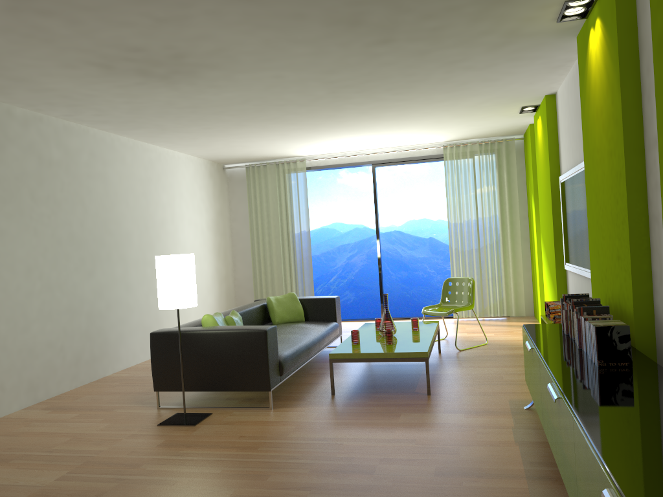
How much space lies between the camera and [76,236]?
573 cm

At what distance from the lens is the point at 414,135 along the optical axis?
25.5ft

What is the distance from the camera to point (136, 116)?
18.7ft

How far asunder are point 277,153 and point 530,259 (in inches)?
158

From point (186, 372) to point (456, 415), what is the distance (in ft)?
6.91

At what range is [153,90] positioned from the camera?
15.9ft

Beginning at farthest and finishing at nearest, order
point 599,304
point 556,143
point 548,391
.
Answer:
1. point 556,143
2. point 599,304
3. point 548,391

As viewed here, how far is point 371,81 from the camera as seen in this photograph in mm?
5005

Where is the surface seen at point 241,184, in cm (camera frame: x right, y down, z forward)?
(-147, -105, 938)

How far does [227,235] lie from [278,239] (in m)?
0.86

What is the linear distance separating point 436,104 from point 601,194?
8.80 ft

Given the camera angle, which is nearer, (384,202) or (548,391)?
(548,391)

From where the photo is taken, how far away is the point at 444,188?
48.2 feet

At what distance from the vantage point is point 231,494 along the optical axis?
2.95 meters

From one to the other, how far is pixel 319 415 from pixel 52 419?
215 cm

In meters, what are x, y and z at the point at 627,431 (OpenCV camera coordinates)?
(0.96, 0.60, 1.87)

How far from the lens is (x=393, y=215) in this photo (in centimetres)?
1499

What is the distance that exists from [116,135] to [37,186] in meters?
1.45

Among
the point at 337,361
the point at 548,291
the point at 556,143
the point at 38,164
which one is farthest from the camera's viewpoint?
the point at 548,291

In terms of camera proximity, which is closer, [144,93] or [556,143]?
[144,93]

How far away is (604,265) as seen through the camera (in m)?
3.74

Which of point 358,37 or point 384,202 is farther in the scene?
point 384,202

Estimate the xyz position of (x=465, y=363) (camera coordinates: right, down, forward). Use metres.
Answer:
(1.31, 1.12, 5.60)
